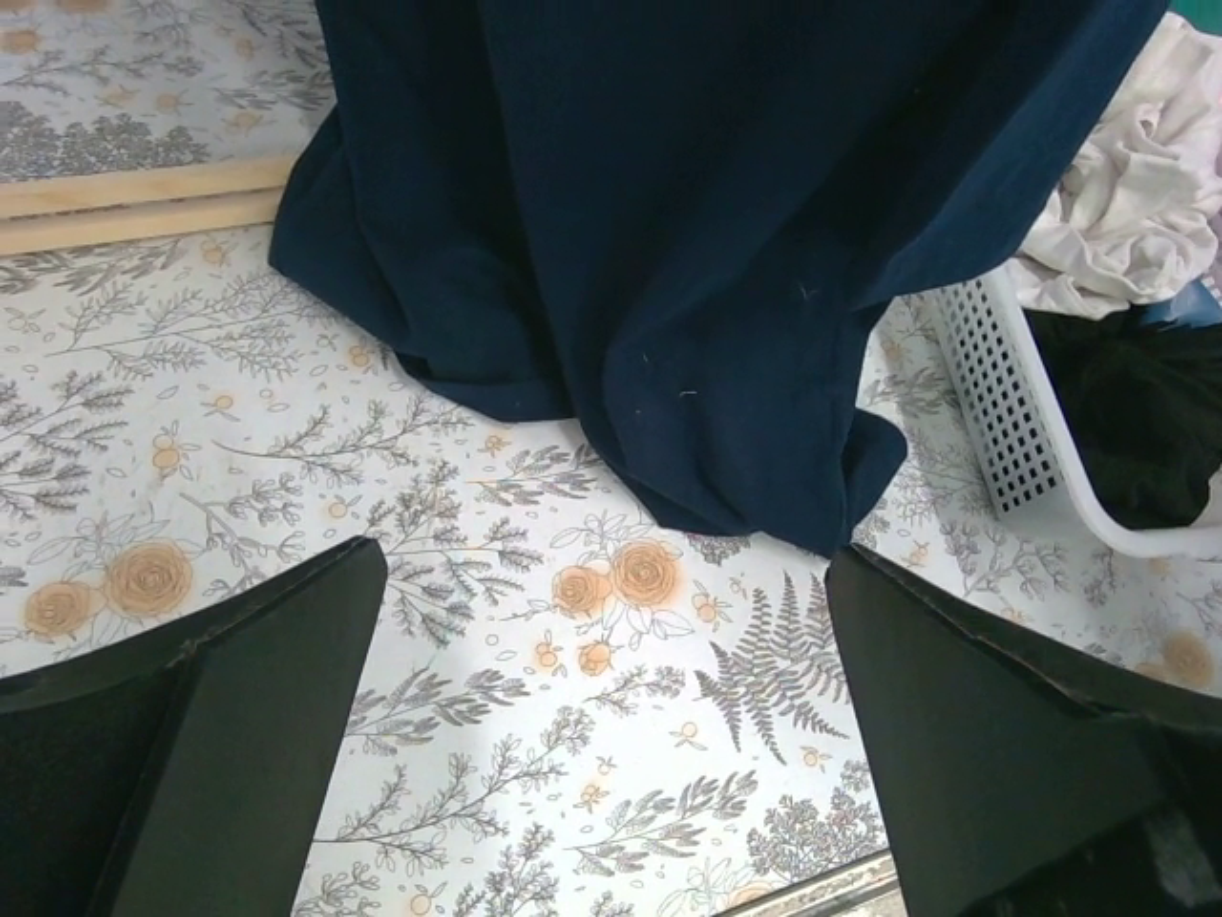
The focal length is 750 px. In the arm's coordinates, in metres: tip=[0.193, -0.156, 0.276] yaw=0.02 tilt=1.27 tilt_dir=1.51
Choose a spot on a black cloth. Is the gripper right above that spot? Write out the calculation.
Black cloth: pixel (638, 218)
Spot straight below the gripper: (481, 688)
Gap right in the picture ≈ 0.046 m
Gap up in the picture ≈ 0.191 m
Picture right, in the arm's axes = (cos(yaw), sin(yaw)) = (cos(0.02), sin(0.02)) = (1.000, 0.020)
Picture up, in the arm's axes = (-sin(yaw), cos(yaw)) = (-0.020, 1.000)
Move = gap right * picture right + gap up * picture up = 0.046 * (1.000, 0.020) + 0.191 * (-0.020, 1.000) = (0.042, 0.192) m
New position = tip + move = (0.193, -0.156) + (0.042, 0.192) = (0.235, 0.036) m
Distance to move = sqrt(0.042^2 + 0.192^2) = 0.197 m
Lined up (within 0.02 m)? 0.197 >= 0.02, so no
